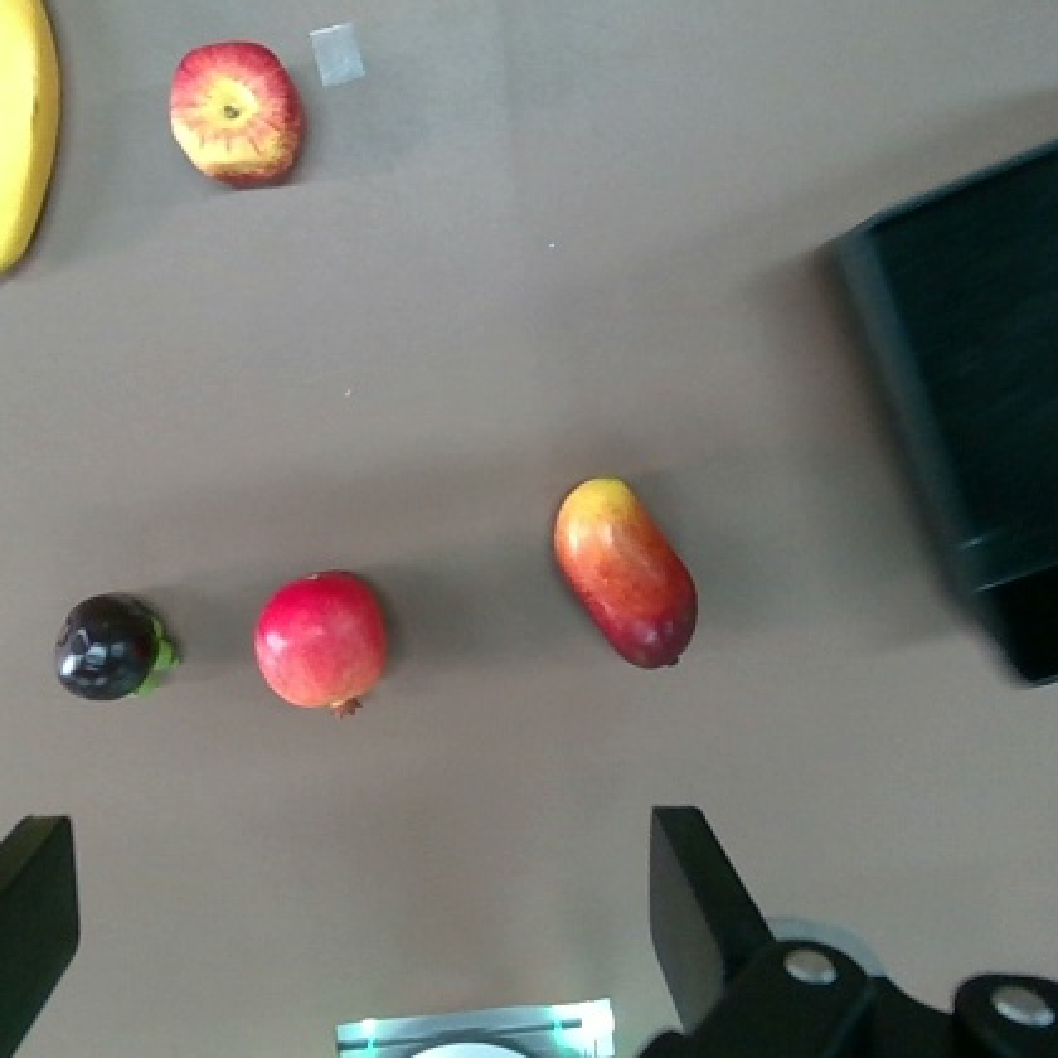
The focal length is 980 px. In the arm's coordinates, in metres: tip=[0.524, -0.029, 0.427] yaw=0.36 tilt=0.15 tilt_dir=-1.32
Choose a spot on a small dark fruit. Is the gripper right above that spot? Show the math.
Small dark fruit: pixel (112, 648)
Going straight down, the gripper lands at: (425, 396)
Offset right in the image ≈ -0.185 m
Offset up in the image ≈ -0.137 m
Image right, in the arm's axes = (cos(yaw), sin(yaw)) = (cos(0.36), sin(0.36)) = (0.936, 0.352)
Image up, in the arm's axes = (-sin(yaw), cos(yaw)) = (-0.352, 0.936)
Move = offset right * image right + offset up * image up = -0.185 * (0.936, 0.352) + (-0.137) * (-0.352, 0.936) = (-0.125, -0.193) m
Goal = tip + move = (0.524, -0.029) + (-0.125, -0.193) = (0.399, -0.222) m
Length of the move = sqrt((-0.125)^2 + (-0.193)^2) = 0.230 m
Lined up (within 0.02 m)? 0.230 >= 0.02, so no
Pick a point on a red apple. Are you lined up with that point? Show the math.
Red apple: pixel (235, 102)
Going straight down, the gripper lands at: (425, 396)
Offset right in the image ≈ -0.093 m
Offset up in the image ≈ 0.163 m
Image right, in the arm's axes = (cos(yaw), sin(yaw)) = (cos(0.36), sin(0.36)) = (0.936, 0.352)
Image up, in the arm's axes = (-sin(yaw), cos(yaw)) = (-0.352, 0.936)
Move = offset right * image right + offset up * image up = -0.093 * (0.936, 0.352) + 0.163 * (-0.352, 0.936) = (-0.144, 0.120) m
Goal = tip + move = (0.524, -0.029) + (-0.144, 0.120) = (0.380, 0.091) m
Length of the move = sqrt((-0.144)^2 + 0.120^2) = 0.187 m
Lined up (within 0.02 m)? 0.187 >= 0.02, so no
